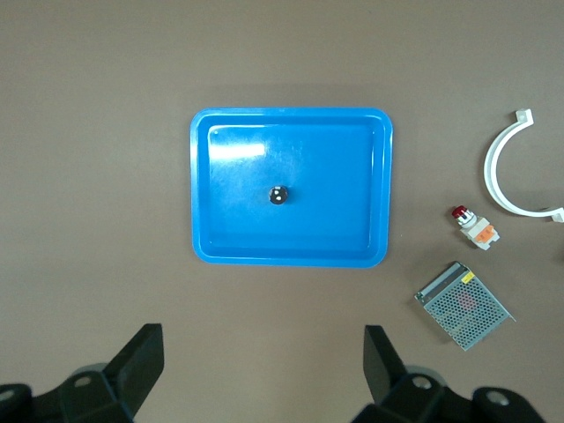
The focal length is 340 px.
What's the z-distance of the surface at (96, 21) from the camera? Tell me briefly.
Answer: Along the camera's viewing axis, the surface at (96, 21) is 580 mm out.
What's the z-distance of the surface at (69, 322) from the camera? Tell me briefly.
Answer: Along the camera's viewing axis, the surface at (69, 322) is 653 mm out.
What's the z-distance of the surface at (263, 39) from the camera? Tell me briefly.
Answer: Along the camera's viewing axis, the surface at (263, 39) is 569 mm out.
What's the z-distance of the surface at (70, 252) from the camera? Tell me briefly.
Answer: Along the camera's viewing axis, the surface at (70, 252) is 634 mm out.
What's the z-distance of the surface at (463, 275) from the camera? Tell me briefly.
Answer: Along the camera's viewing axis, the surface at (463, 275) is 564 mm out.
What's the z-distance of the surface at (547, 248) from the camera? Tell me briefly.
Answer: Along the camera's viewing axis, the surface at (547, 248) is 589 mm out.
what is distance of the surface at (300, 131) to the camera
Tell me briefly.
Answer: In this image, the depth of the surface at (300, 131) is roughly 585 mm.
